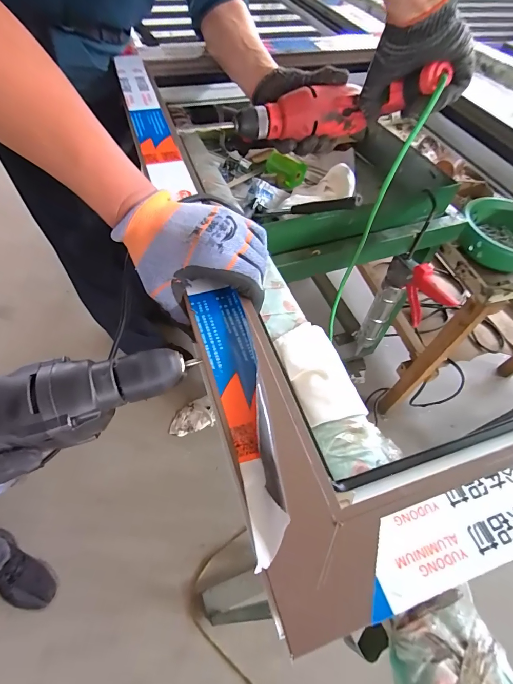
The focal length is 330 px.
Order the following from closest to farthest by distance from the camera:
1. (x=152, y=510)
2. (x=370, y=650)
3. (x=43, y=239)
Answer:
1. (x=370, y=650)
2. (x=152, y=510)
3. (x=43, y=239)

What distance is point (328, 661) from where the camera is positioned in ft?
2.319

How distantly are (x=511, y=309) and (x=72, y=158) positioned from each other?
4.491ft

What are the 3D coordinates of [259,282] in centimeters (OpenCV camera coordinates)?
(0.2, -4.9, 29.0)

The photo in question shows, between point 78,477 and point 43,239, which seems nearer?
point 78,477

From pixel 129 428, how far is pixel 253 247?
3.291ft

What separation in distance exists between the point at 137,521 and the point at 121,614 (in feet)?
0.734

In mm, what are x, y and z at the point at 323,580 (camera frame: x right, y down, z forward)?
(37, 132, 174)

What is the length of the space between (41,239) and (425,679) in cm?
261.1

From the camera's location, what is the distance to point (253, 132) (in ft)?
1.736

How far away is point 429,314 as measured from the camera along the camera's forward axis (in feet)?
3.873

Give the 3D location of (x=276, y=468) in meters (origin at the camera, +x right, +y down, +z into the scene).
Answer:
(0.012, 0.078, 0.196)

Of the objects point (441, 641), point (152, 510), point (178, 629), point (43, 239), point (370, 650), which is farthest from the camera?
point (43, 239)

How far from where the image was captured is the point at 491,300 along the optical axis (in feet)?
2.389

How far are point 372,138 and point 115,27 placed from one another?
23.74 inches

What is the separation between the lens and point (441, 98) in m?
0.441

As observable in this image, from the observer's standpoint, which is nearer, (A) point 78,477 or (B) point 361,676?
(B) point 361,676

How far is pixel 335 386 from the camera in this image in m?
0.311

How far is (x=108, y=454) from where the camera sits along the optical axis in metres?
1.059

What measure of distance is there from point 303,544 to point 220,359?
0.137 meters

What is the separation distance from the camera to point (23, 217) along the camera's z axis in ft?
6.955

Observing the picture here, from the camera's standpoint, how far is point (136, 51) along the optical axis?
2.101 ft

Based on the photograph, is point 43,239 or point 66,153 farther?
point 43,239
